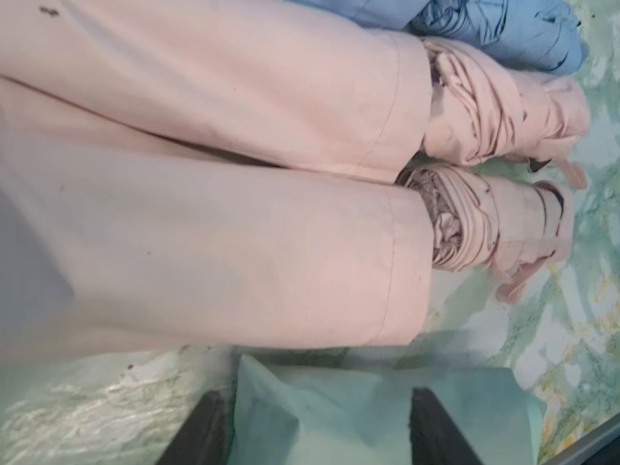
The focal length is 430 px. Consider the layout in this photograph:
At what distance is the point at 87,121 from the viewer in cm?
11.8

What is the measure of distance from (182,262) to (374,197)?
0.086m

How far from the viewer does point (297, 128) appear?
0.503 ft

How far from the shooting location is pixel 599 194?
0.404 meters

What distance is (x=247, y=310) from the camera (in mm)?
141

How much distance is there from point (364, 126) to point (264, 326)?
8.1 centimetres

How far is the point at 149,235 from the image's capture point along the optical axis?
4.60 inches

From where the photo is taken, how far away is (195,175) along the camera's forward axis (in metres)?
0.128

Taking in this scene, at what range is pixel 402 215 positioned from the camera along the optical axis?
186 millimetres

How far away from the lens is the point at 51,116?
11.0 centimetres

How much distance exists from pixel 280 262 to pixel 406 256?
0.065 metres

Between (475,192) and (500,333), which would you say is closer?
(475,192)

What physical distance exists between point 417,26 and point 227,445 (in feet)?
0.669

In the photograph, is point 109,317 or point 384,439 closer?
point 109,317

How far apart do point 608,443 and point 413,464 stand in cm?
42.5

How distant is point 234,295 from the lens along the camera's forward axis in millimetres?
136

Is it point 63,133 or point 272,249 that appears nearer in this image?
point 63,133

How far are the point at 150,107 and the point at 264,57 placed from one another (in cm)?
4.0

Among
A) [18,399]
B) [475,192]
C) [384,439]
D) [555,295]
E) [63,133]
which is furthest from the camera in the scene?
[555,295]

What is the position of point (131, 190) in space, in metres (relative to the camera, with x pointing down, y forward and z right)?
(-0.011, 0.115, -0.049)

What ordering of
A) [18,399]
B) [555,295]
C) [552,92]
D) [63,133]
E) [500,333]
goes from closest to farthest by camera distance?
[63,133] → [18,399] → [552,92] → [500,333] → [555,295]

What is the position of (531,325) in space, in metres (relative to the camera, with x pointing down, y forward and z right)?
(0.062, 0.331, 0.165)

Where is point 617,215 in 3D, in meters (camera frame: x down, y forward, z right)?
(-0.018, 0.433, 0.309)
